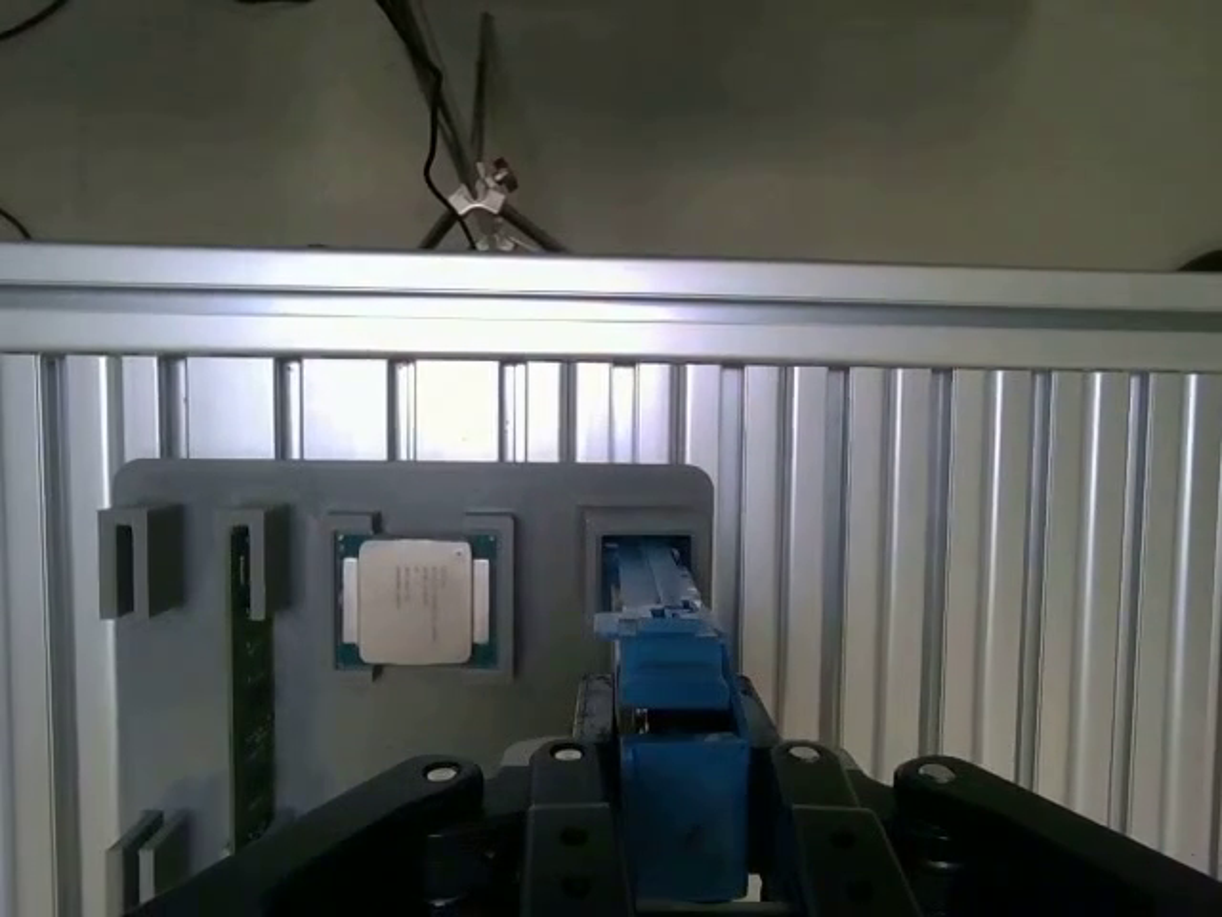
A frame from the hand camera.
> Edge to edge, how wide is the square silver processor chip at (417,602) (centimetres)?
roughly 3.7 centimetres
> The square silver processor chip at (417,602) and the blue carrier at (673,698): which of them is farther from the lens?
It would be the square silver processor chip.
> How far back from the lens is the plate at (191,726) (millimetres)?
Depth: 256 millimetres.
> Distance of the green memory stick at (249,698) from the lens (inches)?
It's roughly 9.7 inches from the lens.
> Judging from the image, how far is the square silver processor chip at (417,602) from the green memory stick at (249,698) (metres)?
Close to 0.064 metres.
